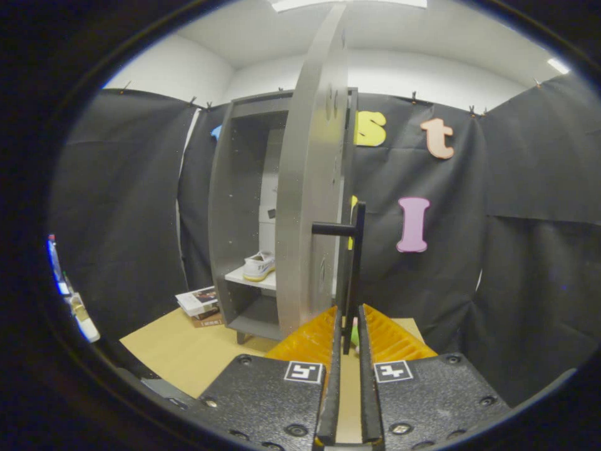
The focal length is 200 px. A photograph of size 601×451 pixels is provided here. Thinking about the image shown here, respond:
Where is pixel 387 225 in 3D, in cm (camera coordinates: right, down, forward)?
(43.0, 0.1, 93.6)

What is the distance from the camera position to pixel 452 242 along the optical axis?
2.707 ft

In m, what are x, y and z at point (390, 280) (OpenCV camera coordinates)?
(0.465, 0.340, 0.948)

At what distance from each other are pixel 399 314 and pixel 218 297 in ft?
3.140

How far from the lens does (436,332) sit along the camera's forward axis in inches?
33.82

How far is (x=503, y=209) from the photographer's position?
0.582m

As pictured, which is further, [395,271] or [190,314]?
[395,271]

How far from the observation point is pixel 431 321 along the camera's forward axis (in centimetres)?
87.6

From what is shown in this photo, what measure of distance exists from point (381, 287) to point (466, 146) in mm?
1029

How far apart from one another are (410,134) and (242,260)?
107.5 centimetres

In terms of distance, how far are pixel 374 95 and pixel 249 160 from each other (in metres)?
0.884

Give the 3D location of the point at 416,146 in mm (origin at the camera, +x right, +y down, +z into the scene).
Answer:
(590, -496, 861)

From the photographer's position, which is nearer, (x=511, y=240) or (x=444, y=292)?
(x=511, y=240)

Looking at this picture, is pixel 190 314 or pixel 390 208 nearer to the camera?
pixel 190 314

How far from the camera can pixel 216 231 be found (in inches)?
23.41

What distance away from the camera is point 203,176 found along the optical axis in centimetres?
110.7

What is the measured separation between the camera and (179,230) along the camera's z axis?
1.155 m

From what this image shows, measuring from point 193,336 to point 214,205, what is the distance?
61.2cm

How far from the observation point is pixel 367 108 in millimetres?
926

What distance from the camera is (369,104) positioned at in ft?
3.020

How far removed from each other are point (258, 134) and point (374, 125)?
626mm
